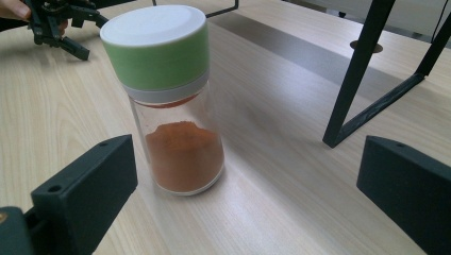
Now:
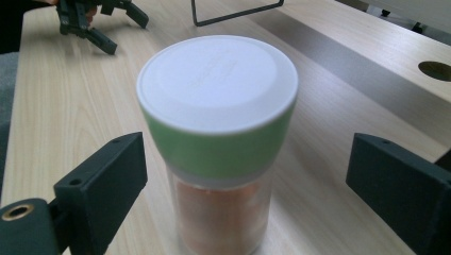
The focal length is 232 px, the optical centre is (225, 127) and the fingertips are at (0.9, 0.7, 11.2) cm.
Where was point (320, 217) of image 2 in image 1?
[270, 158]
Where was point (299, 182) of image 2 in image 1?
[252, 136]
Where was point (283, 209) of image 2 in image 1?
[239, 156]
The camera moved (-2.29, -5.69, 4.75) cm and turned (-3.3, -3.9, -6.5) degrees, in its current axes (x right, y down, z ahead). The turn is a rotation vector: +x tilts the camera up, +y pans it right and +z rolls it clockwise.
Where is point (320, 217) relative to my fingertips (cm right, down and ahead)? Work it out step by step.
Same point in image 1: (270, 158)
Lens distortion: small
Corrected for the turn = (270, 158) rotated by (3.3, 3.9, 6.5) degrees = (283, 151)
Parallax in y = 151 − 217 = -66 px
Pixels from centre = 151 − 127 = 24 px
Depth = (focal length × move down − pixels from centre × move ahead) ÷ parallax = (232 × (-5.69) − 24 × 4.75) ÷ (-66) = (-1320.08 − 114) ÷ (-66) = -1434.08 ÷ (-66) = 21.7 cm
Right of the camera = (x − centre x) × depth ÷ focal length = (320 − 225) × 21.7 ÷ 232 = 8.9 cm
Down from the camera = (y − centre y) × depth ÷ focal length = (217 − 127) × 21.7 ÷ 232 = 8.4 cm
Offset = (right, down, depth) − fingertips = (8.9, 8.4, 21.7) − (0.9, 0.7, 11.2) = (8.0, 7.7, 10.5) cm
Is that point where the fingertips would close? no
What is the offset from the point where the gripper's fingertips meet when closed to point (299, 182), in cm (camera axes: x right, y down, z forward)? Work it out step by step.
Same point in image 1: (252, 136)
Lens distortion: small
Corrected for the turn = (252, 136) rotated by (3.3, 3.9, 6.5) degrees = (268, 127)
Parallax in y = 127 − 182 = -55 px
Pixels from centre = 127 − 127 = 0 px
Depth = (focal length × move down − pixels from centre × move ahead) ÷ parallax = (232 × (-5.69) − 0 × 4.75) ÷ (-55) = (-1320.08 − 0) ÷ (-55) = -1320.08 ÷ (-55) = 24.0 cm
Right of the camera = (x − centre x) × depth ÷ focal length = (299 − 225) × 24.0 ÷ 232 = 7.7 cm
Down from the camera = (y − centre y) × depth ÷ focal length = (182 − 127) × 24.0 ÷ 232 = 5.7 cm
Offset = (right, down, depth) − fingertips = (7.7, 5.7, 24.0) − (0.9, 0.7, 11.2) = (6.8, 5.0, 12.8) cm
Is that point where the fingertips would close? no
